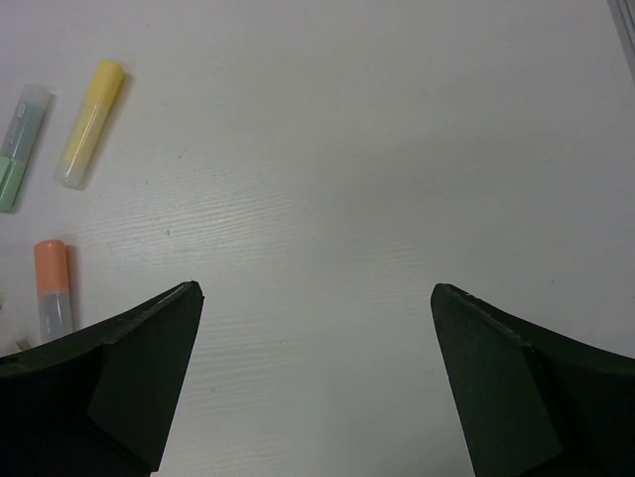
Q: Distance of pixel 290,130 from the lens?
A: 334 millimeters
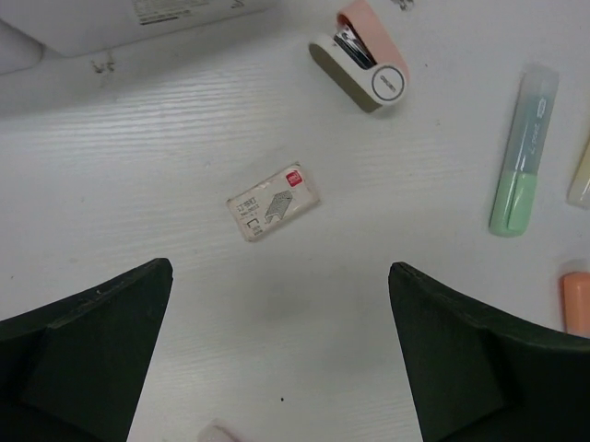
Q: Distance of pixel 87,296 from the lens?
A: 101 millimeters
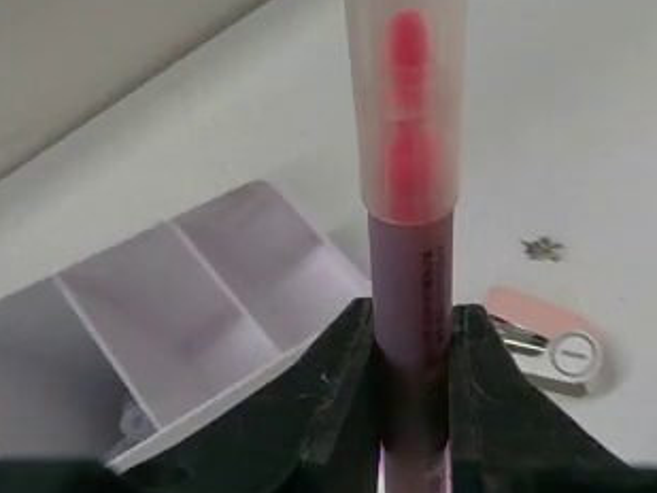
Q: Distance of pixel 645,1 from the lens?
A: 463 millimeters
